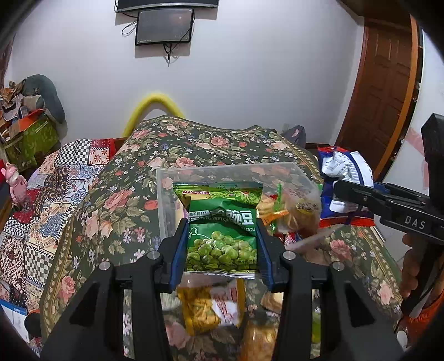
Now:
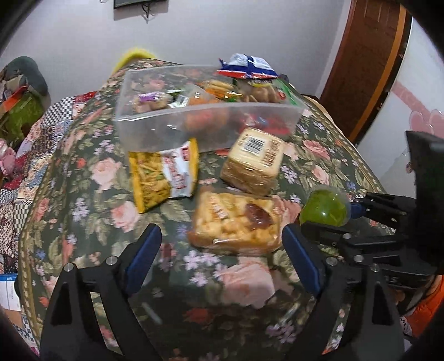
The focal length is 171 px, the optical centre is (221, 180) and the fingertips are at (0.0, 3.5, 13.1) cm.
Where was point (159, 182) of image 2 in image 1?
[210, 317]
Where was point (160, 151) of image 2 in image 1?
[210, 289]
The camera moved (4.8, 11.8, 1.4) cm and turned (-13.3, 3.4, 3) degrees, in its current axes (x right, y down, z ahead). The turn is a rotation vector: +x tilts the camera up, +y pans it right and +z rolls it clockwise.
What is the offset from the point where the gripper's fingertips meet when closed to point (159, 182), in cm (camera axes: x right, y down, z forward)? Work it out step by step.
In image 1: (210, 317)
Lens distortion: too large to triangulate
Depth by eye ≈ 16.7 cm
Right of the camera ≈ -6.3 cm
Down from the camera ≈ 0.3 cm
From the fingertips = (right, down, depth) - fingertips = (-6.3, 0.3, 16.7) - (0.0, 3.5, 13.1) = (-6.3, -3.2, 3.6) cm
Would closing now pinch that exact spot? no
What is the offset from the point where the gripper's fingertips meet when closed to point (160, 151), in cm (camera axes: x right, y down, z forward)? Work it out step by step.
In image 1: (210, 289)
Lens distortion: too large to triangulate
Depth by eye ≈ 18.0 cm
Right of the camera ≈ -6.8 cm
Down from the camera ≈ -3.2 cm
From the fingertips = (right, down, depth) - fingertips = (-6.8, -3.2, 18.0) - (0.0, 3.5, 13.1) = (-6.8, -6.7, 4.9) cm
Would closing now pinch that exact spot? no
